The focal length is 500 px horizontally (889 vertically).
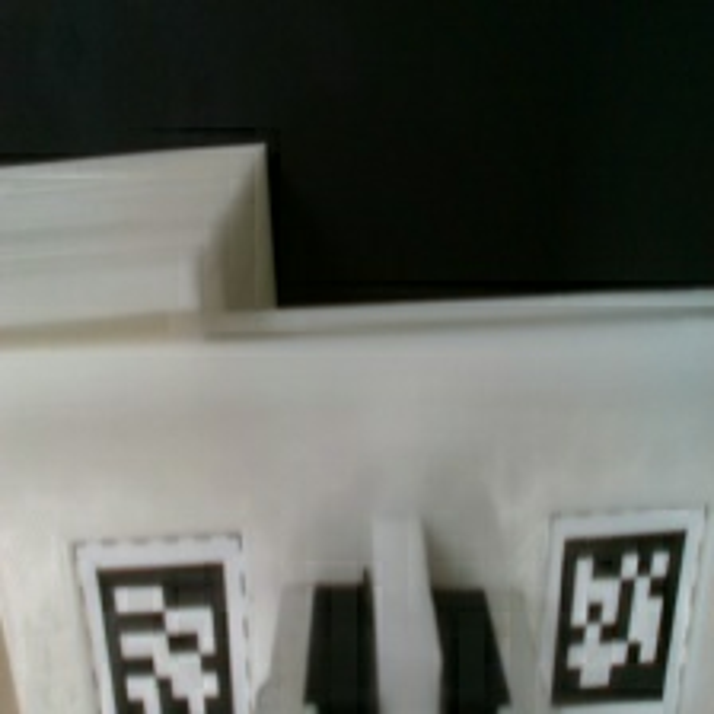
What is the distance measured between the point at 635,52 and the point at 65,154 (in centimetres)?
13.6

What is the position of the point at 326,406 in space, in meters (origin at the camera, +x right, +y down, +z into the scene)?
(-0.007, 0.006, 0.101)

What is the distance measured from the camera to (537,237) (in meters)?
0.13

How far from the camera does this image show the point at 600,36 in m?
0.12

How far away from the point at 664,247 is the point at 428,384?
0.07m

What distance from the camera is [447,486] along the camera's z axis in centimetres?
10.6

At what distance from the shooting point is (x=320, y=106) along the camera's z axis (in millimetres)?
119

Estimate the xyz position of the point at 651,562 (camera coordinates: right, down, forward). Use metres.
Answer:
(0.064, 0.026, 0.111)

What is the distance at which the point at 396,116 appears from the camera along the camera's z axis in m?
0.12

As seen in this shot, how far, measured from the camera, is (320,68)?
0.386 feet

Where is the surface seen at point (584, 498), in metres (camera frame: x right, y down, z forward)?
(0.047, 0.018, 0.107)

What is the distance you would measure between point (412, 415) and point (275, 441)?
2.8 cm

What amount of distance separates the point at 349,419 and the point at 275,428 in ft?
0.05

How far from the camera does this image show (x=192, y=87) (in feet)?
0.39

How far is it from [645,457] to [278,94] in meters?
0.09

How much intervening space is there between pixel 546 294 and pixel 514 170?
0.02 m

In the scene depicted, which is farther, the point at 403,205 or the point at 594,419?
the point at 403,205

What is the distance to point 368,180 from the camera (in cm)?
12.3

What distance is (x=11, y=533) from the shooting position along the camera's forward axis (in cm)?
10.5
